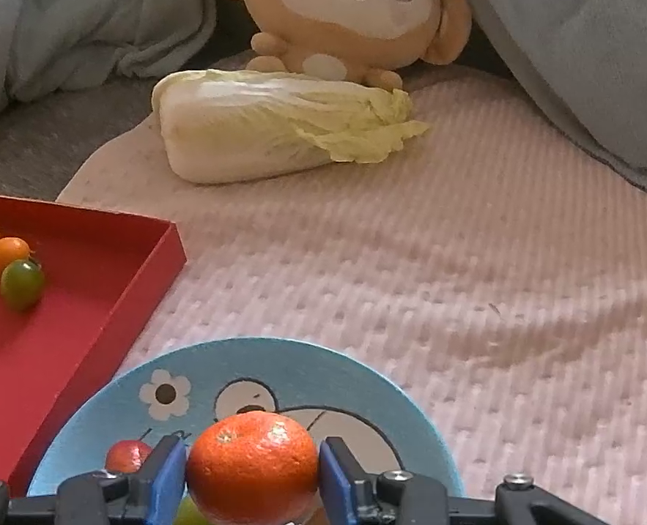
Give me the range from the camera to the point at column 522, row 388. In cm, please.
Depth: 27.5 centimetres.
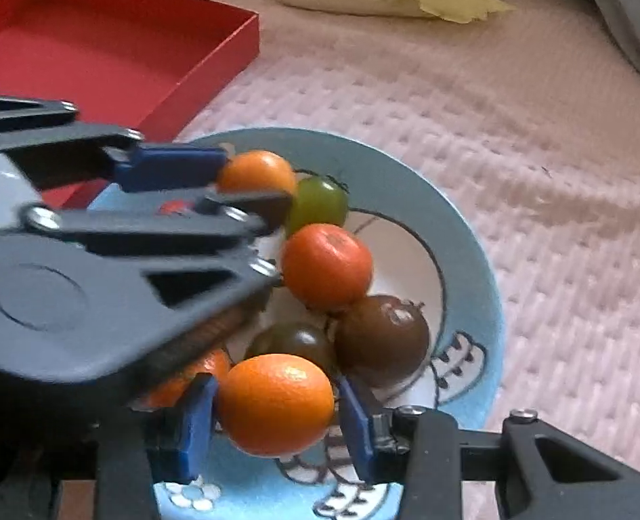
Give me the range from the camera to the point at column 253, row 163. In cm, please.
Depth: 20.0 centimetres.
